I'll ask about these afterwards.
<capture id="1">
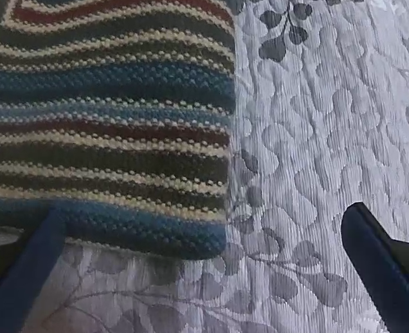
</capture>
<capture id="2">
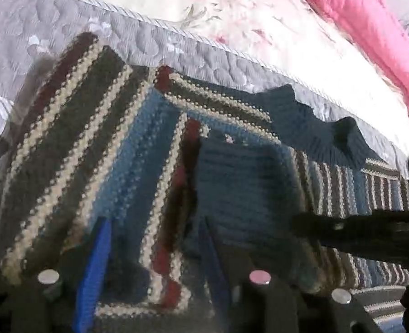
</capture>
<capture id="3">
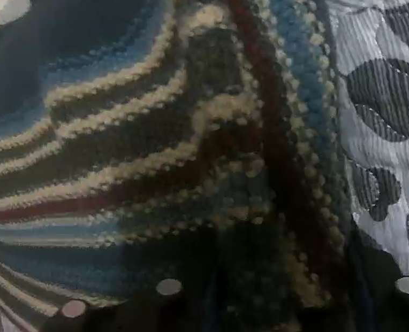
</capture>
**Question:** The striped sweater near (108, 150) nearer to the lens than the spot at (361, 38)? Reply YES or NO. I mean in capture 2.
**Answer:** YES

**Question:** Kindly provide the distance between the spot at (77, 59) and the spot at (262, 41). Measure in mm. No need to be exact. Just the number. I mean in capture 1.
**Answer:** 154

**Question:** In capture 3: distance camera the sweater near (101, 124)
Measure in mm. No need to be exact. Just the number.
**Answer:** 165

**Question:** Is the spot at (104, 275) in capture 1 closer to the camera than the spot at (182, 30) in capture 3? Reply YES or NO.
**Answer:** NO

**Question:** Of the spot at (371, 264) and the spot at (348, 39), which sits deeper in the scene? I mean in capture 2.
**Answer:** spot at (348, 39)

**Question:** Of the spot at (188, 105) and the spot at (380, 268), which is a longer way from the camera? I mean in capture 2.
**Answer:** spot at (380, 268)

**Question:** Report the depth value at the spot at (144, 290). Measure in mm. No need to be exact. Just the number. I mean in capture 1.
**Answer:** 231

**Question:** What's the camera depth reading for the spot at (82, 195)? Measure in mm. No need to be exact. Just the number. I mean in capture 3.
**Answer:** 179

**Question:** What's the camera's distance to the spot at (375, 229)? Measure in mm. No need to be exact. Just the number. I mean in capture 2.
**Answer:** 150

